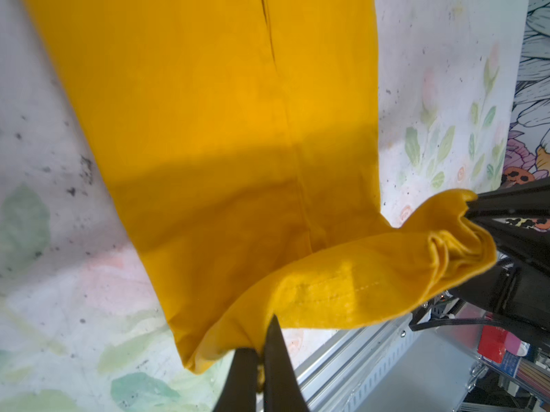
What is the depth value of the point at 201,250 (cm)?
Looking through the camera, the point at 201,250 is about 14.1 centimeters away.
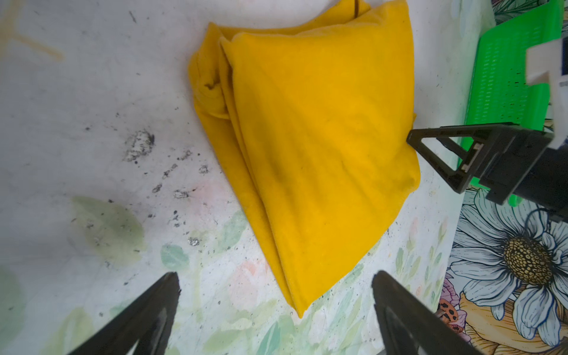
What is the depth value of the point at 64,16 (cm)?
Looking through the camera, the point at 64,16 is about 8.7 centimeters away.
